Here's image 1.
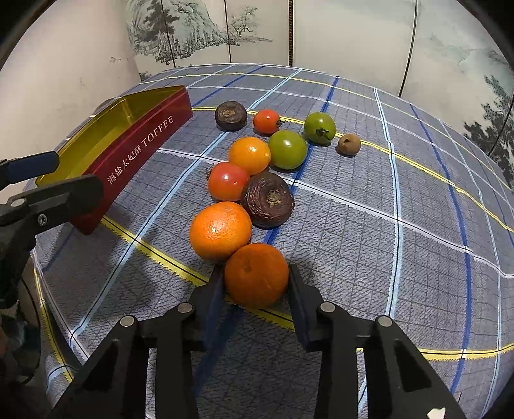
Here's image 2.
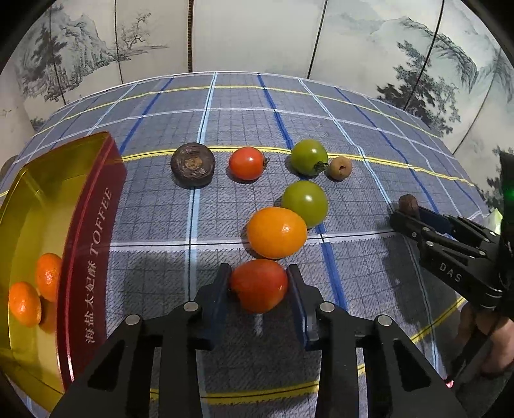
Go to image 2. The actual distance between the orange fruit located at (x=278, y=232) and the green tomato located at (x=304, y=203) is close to 0.03 meters.
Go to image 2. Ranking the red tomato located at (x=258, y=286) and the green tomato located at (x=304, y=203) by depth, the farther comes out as the green tomato.
